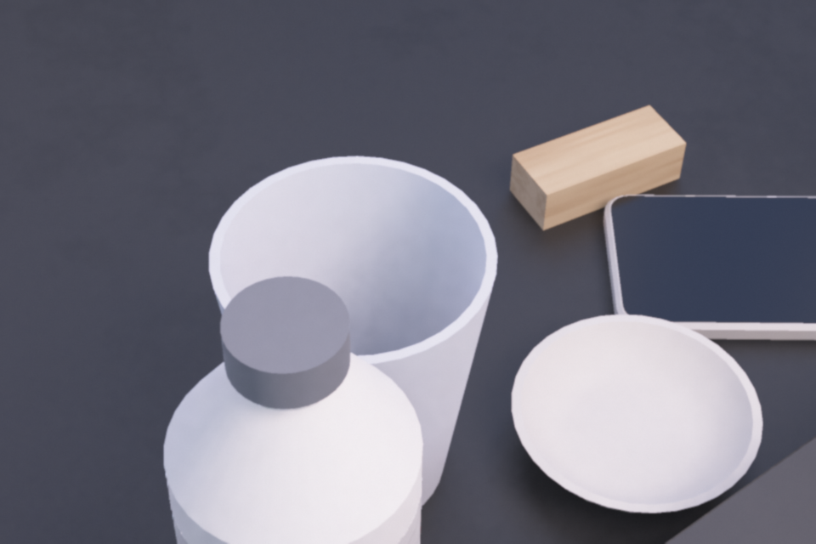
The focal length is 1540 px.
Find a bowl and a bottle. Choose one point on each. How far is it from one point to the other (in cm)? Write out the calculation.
Bowl: at (637, 413), depth ~ 52.8 cm
Bottle: at (293, 432), depth ~ 36.1 cm
Difference across the image ~ 10.6 cm
Depth difference = 52.8 - 36.1 = 16.7 cm
Total distance = sqrt(difference across the image**2 + depth difference**2) = sqrt(10.6**2 + 16.7**2) = 19.8 cm
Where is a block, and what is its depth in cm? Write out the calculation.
Position in the image: (596, 167)
Edges: (516, 196), (678, 135)
Apparent span = sqrt((678 - 516)**2 + (196 - 135)**2) = 173 px
Actual span ~ 6.8 cm
Depth = focal length * actual span / apparent span = 1540 * 6.8 / 173 = 60.5 cm
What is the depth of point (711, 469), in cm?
50.8
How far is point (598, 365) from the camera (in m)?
0.539
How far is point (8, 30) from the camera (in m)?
0.675
